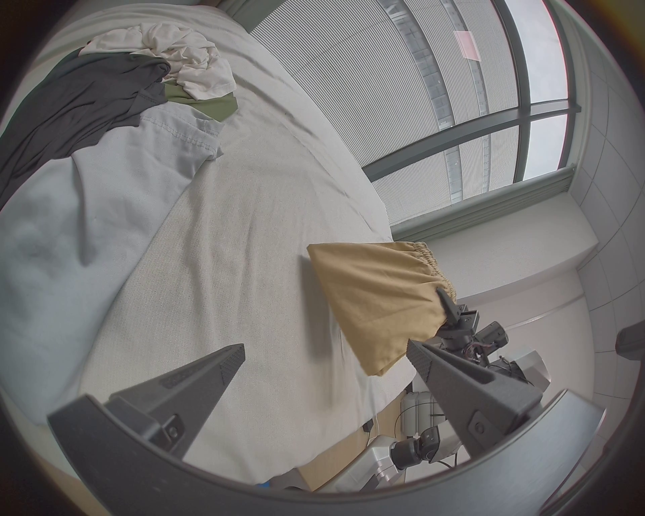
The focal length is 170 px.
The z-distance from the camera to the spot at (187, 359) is 13.3 centimetres.
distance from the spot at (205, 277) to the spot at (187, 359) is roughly 9.3 centimetres
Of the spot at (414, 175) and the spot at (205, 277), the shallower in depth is the spot at (205, 277).
